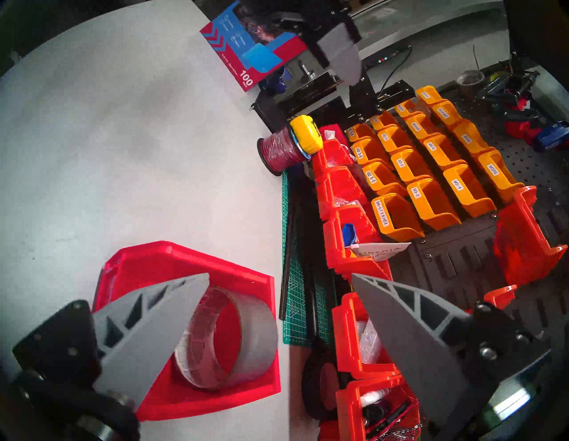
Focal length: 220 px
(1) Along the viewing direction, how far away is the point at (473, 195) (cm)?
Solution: 38.5 cm.
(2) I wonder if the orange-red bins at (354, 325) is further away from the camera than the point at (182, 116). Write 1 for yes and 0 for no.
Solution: 0
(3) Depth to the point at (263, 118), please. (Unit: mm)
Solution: 555 mm.
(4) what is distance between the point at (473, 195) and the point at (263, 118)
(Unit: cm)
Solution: 51.9 cm.
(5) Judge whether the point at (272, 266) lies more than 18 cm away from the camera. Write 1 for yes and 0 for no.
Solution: 1
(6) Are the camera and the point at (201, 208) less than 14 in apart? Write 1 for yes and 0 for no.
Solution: 1
